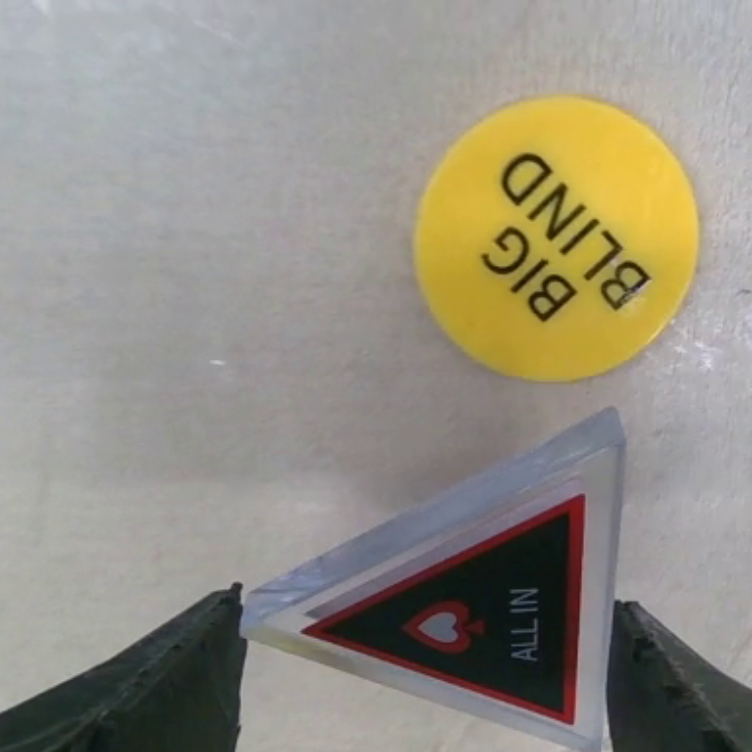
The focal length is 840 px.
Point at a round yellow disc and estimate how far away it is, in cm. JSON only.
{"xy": [555, 226], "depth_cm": 14.7}
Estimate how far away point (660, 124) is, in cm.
14.3
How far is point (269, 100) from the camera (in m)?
0.143
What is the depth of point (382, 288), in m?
0.158
